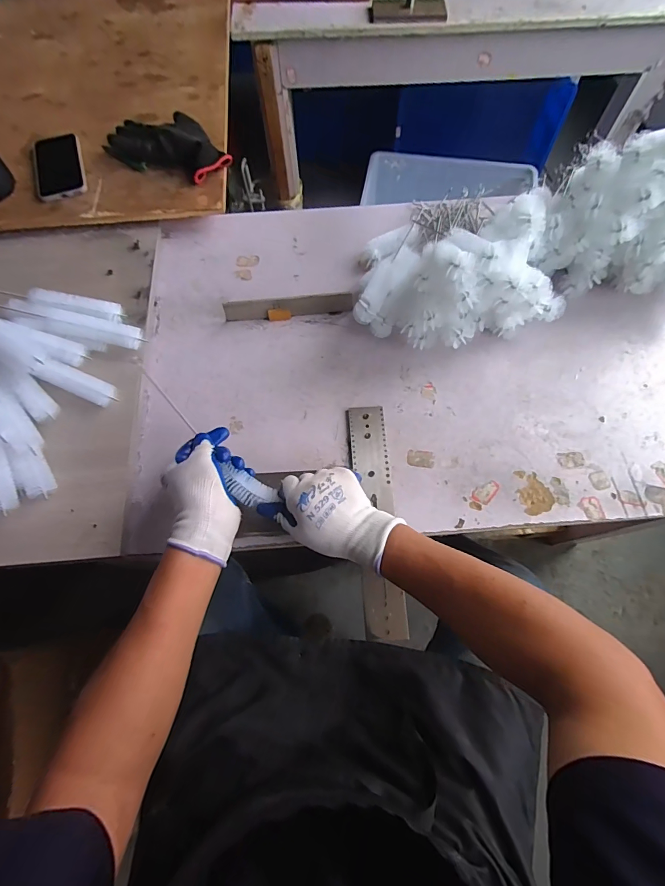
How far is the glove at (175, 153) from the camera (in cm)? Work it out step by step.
Edge pixels: (106, 136), (231, 164)
Actual span ~ 22.0 cm
Span in the image = sqrt((231 - 106)**2 + (164 - 136)**2) = 128 px
Focal length ~ 390 px
Depth = focal length * actual span / span in the image = 390 * 22.0 / 128 = 67.0 cm
